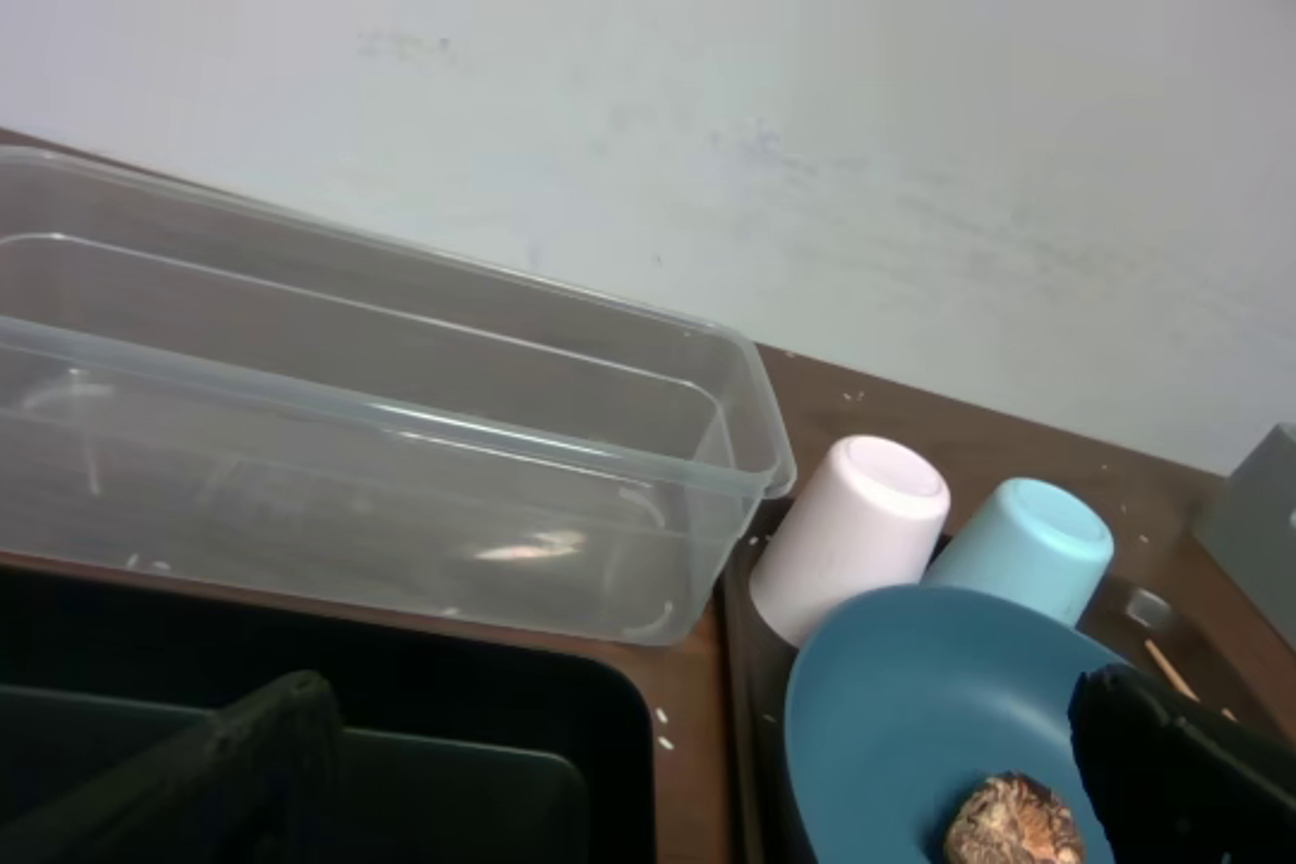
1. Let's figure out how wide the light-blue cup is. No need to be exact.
0.06 metres
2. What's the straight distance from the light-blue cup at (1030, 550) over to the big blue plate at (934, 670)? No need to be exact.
0.07 metres
